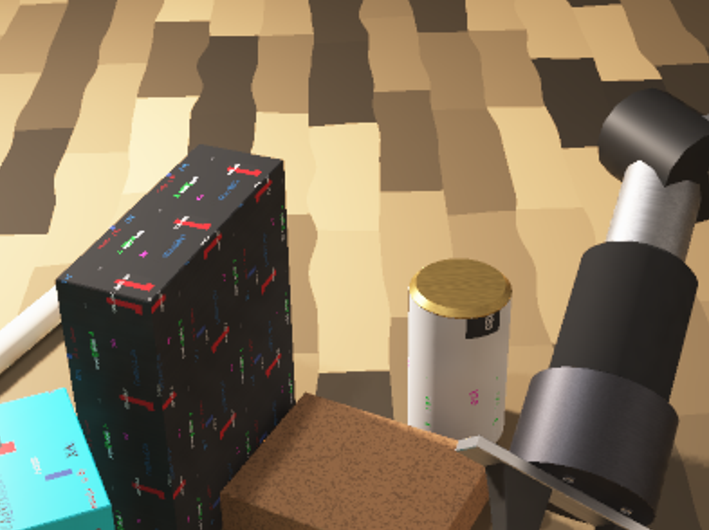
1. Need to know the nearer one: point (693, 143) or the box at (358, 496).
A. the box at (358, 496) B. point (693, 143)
B
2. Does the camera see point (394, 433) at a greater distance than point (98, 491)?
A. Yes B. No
A
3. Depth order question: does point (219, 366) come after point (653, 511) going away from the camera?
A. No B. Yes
B
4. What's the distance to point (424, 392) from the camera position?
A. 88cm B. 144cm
A
